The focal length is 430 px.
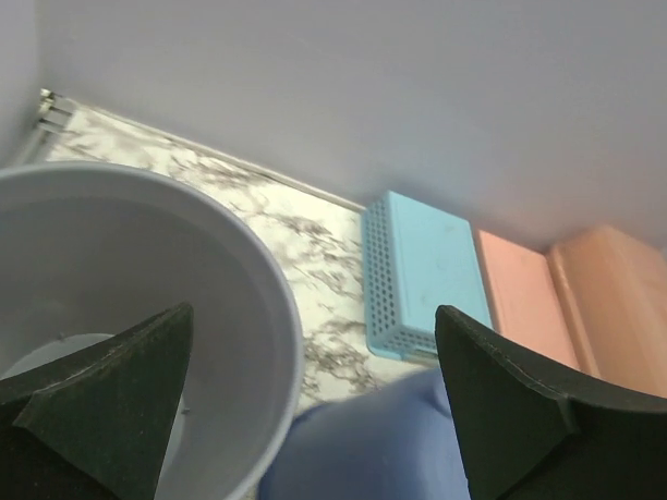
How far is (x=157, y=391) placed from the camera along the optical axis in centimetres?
11.7

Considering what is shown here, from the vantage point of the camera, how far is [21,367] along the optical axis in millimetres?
440

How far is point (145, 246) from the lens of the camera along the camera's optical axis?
1.196 feet

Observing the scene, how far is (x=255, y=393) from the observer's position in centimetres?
32.5

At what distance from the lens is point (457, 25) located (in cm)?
56.0

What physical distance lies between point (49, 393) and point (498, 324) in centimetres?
73.9

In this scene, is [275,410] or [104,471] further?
[275,410]

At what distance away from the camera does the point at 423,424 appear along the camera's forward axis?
0.338m

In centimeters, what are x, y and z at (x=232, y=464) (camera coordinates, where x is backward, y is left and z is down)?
(-28.4, 6.8, 14.6)

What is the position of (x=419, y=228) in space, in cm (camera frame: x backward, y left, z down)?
(-75.2, -15.0, -3.8)

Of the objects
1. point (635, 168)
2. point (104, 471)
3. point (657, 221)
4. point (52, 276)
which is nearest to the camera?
point (104, 471)

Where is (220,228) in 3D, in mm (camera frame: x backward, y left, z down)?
(-334, 88, -17)

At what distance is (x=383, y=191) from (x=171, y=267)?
500 mm

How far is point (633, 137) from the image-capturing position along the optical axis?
69.6 centimetres

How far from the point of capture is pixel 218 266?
0.356 m

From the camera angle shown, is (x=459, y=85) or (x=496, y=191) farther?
(x=496, y=191)

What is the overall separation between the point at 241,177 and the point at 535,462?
700mm

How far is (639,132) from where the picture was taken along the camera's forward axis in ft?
2.259

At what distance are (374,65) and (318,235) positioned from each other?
28.6 cm

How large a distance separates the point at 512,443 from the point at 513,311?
73.7 cm

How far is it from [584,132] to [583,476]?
2.501ft

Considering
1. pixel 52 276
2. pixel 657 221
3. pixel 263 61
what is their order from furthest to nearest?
pixel 657 221, pixel 263 61, pixel 52 276

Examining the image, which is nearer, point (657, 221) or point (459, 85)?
point (459, 85)
